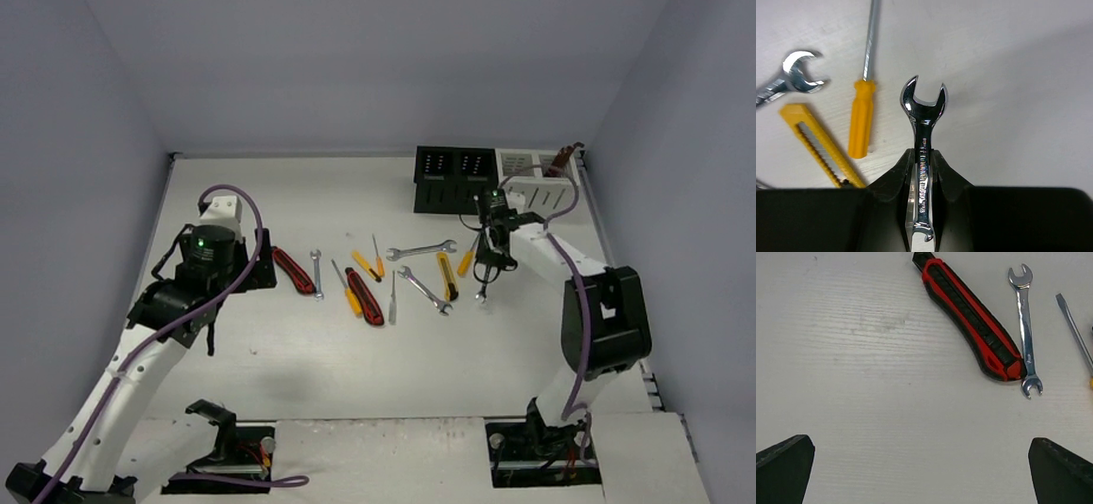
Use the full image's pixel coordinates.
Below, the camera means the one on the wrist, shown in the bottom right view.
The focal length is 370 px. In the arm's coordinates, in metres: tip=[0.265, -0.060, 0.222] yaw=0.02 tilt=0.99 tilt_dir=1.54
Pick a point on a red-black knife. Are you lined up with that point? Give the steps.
Red-black knife: pixel (968, 316)
Spot straight below the gripper: (913, 442)
Gap right in the image: about 0.050 m
Gap up in the image: about 0.119 m
Image right, in the arm's axes = (cos(yaw), sin(yaw)) = (cos(0.02), sin(0.02)) = (1.000, 0.020)
Image up, in the arm's axes = (-sin(yaw), cos(yaw)) = (-0.020, 1.000)
Move = gap right * image right + gap up * image up = 0.050 * (1.000, 0.020) + 0.119 * (-0.020, 1.000) = (0.048, 0.120) m
Goal = tip + move = (0.265, -0.060) + (0.048, 0.120) = (0.313, 0.060) m
Distance to move = sqrt(0.048^2 + 0.120^2) = 0.129 m
Lined up (within 0.02 m)? 0.129 >= 0.02, so no
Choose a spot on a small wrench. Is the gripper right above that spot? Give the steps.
Small wrench: pixel (1024, 331)
Spot straight below the gripper: (913, 442)
Gap right in the image: about 0.109 m
Gap up in the image: about 0.111 m
Image right, in the arm's axes = (cos(yaw), sin(yaw)) = (cos(0.02), sin(0.02)) = (1.000, 0.020)
Image up, in the arm's axes = (-sin(yaw), cos(yaw)) = (-0.020, 1.000)
Move = gap right * image right + gap up * image up = 0.109 * (1.000, 0.020) + 0.111 * (-0.020, 1.000) = (0.107, 0.113) m
Goal = tip + move = (0.265, -0.060) + (0.107, 0.113) = (0.372, 0.053) m
Distance to move = sqrt(0.107^2 + 0.113^2) = 0.156 m
Lined up (within 0.02 m)? 0.156 >= 0.02, so no
